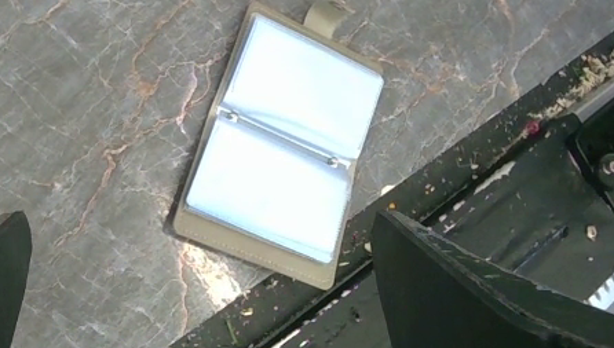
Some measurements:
Please tell me whether the surface at x=596, y=37 or the surface at x=362, y=285 is farther from the camera.
surface at x=596, y=37

Relative to the camera, is the surface at x=147, y=73 farther off than the surface at x=358, y=263?
Nope.

Determine the distance from the surface at x=99, y=242 to the surface at x=358, y=263. (in cm) Just the number.
16.9

Give me the range from the camera to the surface at x=99, y=242. (in cm) Just the number.
32.0

Camera-wise, the surface at x=366, y=30 or the surface at x=587, y=36, which is closer?
surface at x=366, y=30

What is the direct line distance between the surface at x=366, y=30 and the surface at x=596, y=37 (cm)? Just the number.
21.8

Q: distance between the surface at x=362, y=285 and the surface at x=587, y=36 (cm)? Just the number.
29.4

